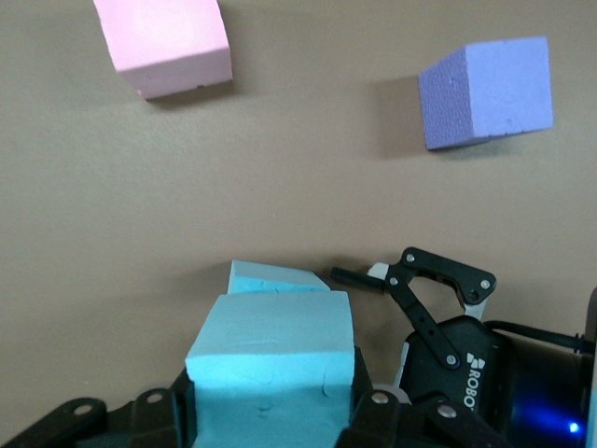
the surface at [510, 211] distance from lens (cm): 30.1
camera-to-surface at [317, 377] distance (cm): 12.3
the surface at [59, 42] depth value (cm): 23.3
